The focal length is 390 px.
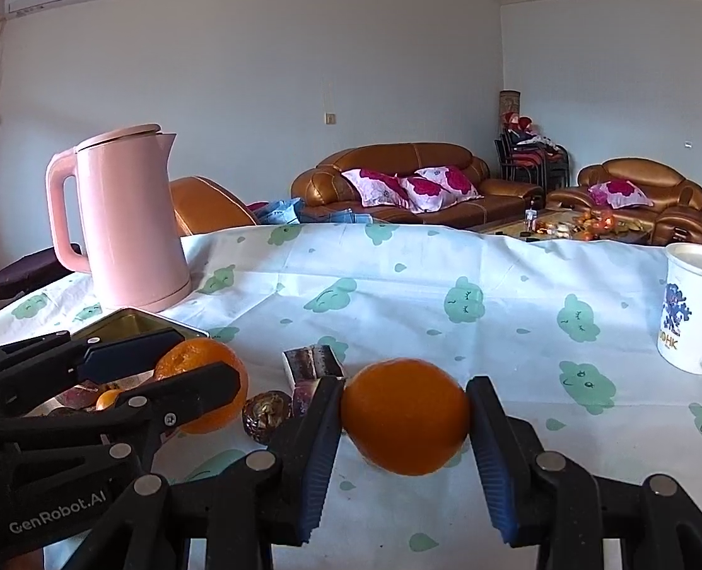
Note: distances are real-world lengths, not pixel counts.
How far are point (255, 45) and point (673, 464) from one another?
3.021 metres

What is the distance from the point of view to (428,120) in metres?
3.494

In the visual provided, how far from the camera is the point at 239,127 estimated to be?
2.497 meters

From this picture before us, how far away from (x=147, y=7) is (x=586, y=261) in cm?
285.6

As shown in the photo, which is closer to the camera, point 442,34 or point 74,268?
point 74,268

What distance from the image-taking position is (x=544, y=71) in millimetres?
3570

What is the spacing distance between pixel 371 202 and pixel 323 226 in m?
2.002

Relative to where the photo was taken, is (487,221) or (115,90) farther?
(487,221)

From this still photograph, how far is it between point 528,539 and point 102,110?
2711mm

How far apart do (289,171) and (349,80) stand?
93.7cm

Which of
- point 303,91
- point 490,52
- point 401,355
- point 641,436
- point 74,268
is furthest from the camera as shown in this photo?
point 490,52

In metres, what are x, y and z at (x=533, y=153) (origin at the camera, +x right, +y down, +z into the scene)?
(1.868, -1.391, 3.555)

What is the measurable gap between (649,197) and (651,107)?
1.105 meters

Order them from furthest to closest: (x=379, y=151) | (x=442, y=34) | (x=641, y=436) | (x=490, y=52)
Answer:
(x=490, y=52)
(x=442, y=34)
(x=379, y=151)
(x=641, y=436)

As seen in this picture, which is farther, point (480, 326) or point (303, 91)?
point (303, 91)

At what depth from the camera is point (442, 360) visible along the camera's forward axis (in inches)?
12.10

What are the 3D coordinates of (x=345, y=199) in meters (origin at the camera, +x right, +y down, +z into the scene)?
(-0.040, -0.576, 2.581)

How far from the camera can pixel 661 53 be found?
7.980 feet

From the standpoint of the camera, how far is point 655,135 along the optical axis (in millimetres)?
2803

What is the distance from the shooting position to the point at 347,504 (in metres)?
0.185

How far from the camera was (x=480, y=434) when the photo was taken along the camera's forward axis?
0.091m

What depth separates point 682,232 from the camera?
7.154ft

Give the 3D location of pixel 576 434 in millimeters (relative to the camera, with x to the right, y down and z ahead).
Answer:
(142, 97, 204)
